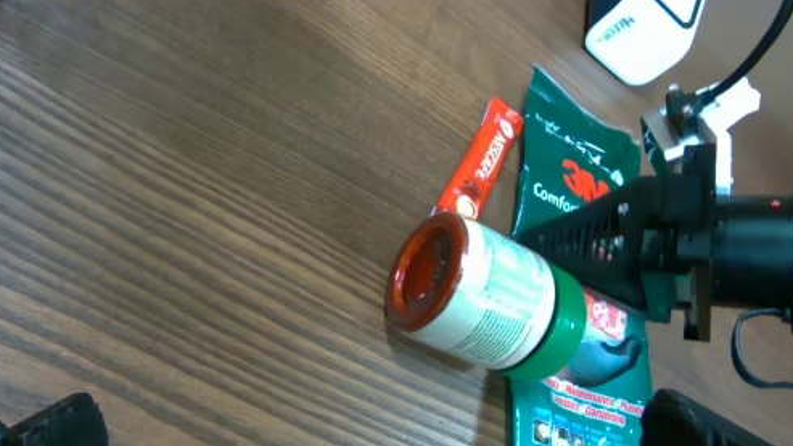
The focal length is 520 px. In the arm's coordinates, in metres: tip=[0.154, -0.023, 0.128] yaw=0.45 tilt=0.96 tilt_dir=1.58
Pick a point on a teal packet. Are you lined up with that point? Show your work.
Teal packet: pixel (579, 406)
Where the gripper would land, going straight down: (186, 429)
Gap right in the image ≈ 0.228 m
Gap up in the image ≈ 0.017 m
Image right, in the arm's axes = (cos(yaw), sin(yaw)) = (cos(0.45), sin(0.45)) = (0.900, 0.435)
Image up, in the arm's axes = (-sin(yaw), cos(yaw)) = (-0.435, 0.900)
Move = gap right × image right + gap up × image up = 0.228 × (0.900, 0.435) + 0.017 × (-0.435, 0.900) = (0.198, 0.114) m
Target = tip + move = (0.154, -0.023) + (0.198, 0.114) = (0.352, 0.091) m
Length of the move = √(0.198² + 0.114²) = 0.228 m
Lined up (within 0.02 m)? 0.228 ≥ 0.02, so no
